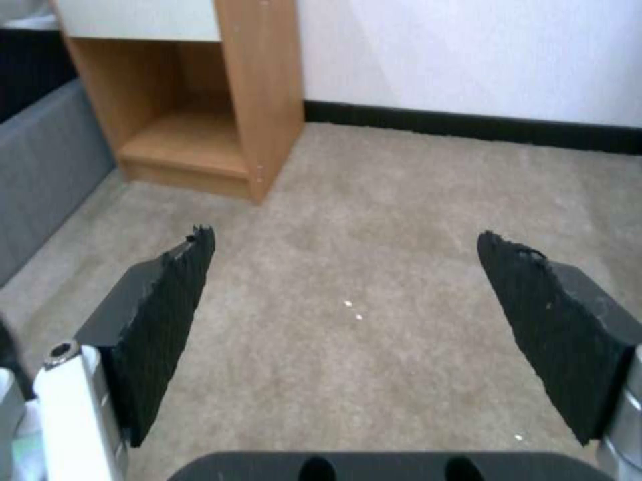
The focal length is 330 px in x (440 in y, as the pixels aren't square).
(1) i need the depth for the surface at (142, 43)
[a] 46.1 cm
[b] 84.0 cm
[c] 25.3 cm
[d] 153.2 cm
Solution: b
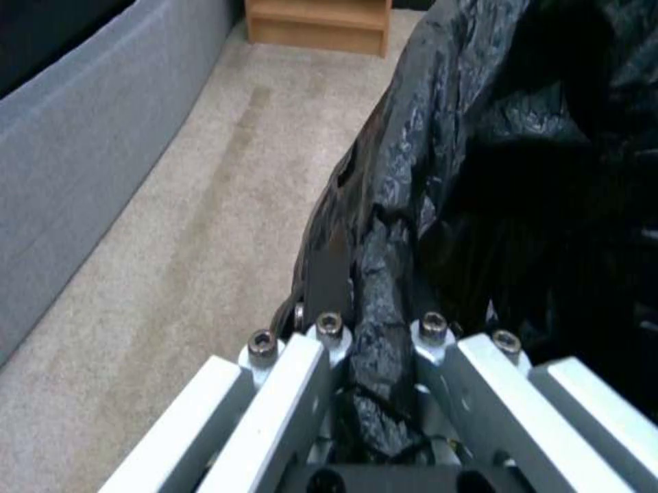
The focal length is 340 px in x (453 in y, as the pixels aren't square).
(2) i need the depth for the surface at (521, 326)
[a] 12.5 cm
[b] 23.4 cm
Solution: b
